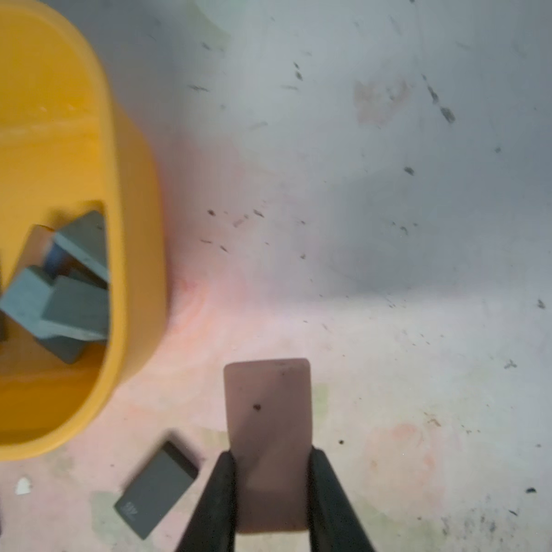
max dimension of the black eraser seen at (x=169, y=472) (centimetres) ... 4.7
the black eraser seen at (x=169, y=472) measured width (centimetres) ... 2.5
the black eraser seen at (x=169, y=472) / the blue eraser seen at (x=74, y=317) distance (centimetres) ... 9.3
